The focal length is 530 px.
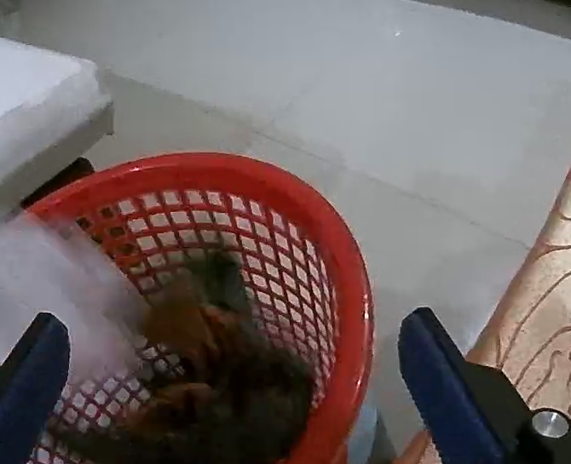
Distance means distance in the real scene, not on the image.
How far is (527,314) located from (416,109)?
82.2 cm

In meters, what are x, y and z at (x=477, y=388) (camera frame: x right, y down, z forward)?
(0.036, 0.029, 0.091)

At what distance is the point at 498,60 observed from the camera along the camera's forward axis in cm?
104.2

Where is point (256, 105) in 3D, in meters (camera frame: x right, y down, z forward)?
(-0.059, -0.271, 1.101)

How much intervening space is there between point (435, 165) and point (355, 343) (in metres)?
0.774

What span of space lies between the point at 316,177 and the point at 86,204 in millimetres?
677

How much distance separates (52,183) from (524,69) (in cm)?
95.9

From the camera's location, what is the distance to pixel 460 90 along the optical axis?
3.276ft

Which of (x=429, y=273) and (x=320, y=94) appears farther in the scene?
(x=320, y=94)

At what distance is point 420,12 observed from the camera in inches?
49.03

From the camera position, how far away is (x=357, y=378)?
146 millimetres

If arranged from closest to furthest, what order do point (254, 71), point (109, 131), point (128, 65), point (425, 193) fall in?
point (109, 131) < point (425, 193) < point (254, 71) < point (128, 65)

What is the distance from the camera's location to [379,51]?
45.23 inches

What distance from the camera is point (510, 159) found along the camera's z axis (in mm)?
848

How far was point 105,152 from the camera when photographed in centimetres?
109.2

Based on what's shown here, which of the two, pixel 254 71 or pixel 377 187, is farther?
pixel 254 71

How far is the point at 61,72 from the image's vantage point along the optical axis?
451 millimetres

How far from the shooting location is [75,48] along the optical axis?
1.552m

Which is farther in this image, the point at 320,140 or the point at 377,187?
the point at 320,140

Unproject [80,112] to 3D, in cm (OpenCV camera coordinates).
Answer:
(-19.1, -11.0, 45.7)

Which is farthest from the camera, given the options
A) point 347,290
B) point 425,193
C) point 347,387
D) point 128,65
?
point 128,65

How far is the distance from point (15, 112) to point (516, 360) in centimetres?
43.0

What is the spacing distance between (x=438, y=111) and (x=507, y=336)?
820 millimetres
